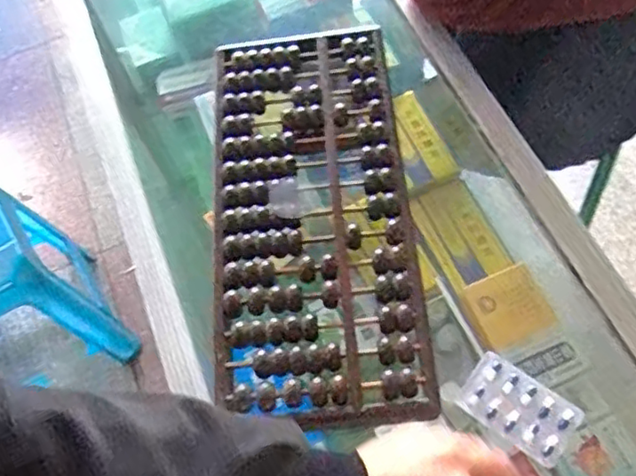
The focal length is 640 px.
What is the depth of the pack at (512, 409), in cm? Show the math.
Edge pixels: (468, 376), (568, 442)
Real size ≈ 9.7 cm
Size in pixels = √((568 − 468)² + (442 − 376)²) = 120 px
Depth = focal length × real size / size in pixels = 640 × 9.7 / 120 = 51.7 cm
